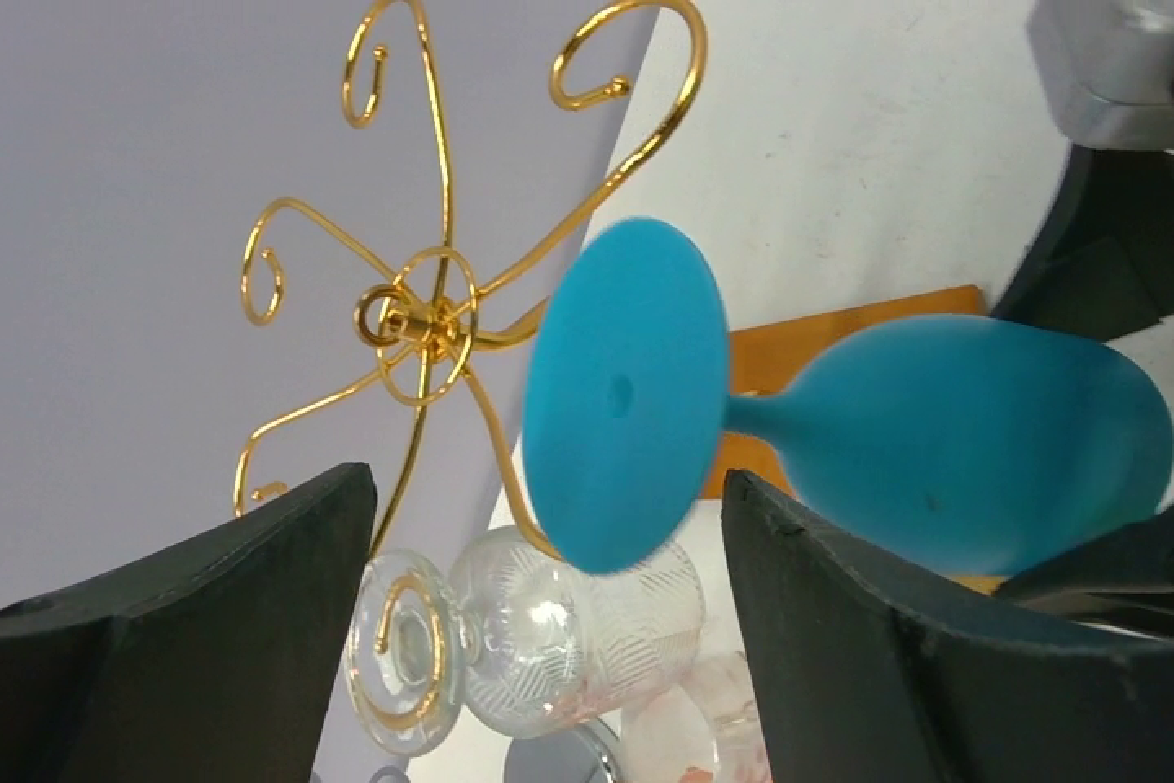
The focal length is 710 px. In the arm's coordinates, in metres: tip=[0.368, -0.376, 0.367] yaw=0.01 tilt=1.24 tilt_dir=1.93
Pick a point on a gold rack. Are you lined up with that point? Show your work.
Gold rack: pixel (423, 330)
Spot straight below the gripper: (588, 484)
Error right in the image ≈ -0.092 m
Error up in the image ≈ 0.059 m
Image right, in the arm's axes = (cos(yaw), sin(yaw)) = (cos(0.01), sin(0.01)) = (1.000, 0.010)
Image up, in the arm's axes = (-sin(yaw), cos(yaw)) = (-0.010, 1.000)
Move = error right × image right + error up × image up = -0.092 × (1.000, 0.010) + 0.059 × (-0.010, 1.000) = (-0.093, 0.058) m
Goal = tip + move = (0.368, -0.376) + (-0.093, 0.058) = (0.275, -0.318) m
Length of the move = √((-0.093)² + 0.058²) = 0.110 m
Lined up (within 0.02 m)? 0.110 ≥ 0.02, so no
